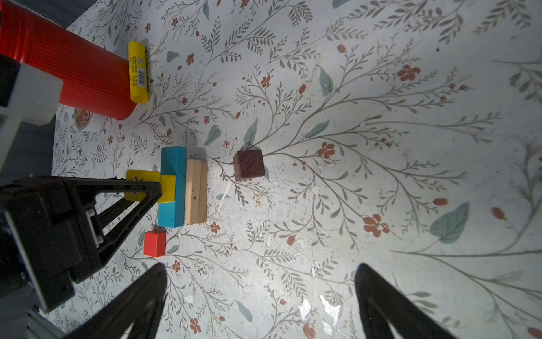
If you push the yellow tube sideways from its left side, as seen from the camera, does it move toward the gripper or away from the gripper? toward the gripper
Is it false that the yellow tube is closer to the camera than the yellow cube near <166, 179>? yes
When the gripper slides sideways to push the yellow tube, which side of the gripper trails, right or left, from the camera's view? right
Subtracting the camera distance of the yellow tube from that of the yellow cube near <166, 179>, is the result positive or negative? negative
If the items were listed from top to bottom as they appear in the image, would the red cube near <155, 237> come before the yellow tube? no
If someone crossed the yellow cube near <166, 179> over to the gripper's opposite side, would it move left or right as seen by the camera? right
